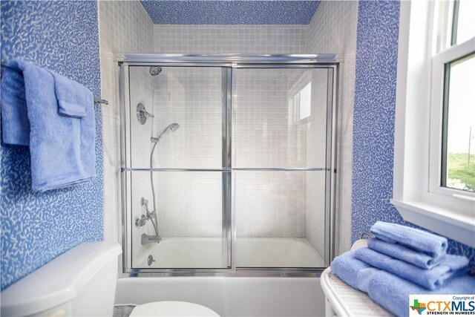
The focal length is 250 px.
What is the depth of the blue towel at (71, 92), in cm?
106.1
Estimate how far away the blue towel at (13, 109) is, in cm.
87.5
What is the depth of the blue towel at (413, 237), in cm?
75.1
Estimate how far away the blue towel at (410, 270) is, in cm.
70.7
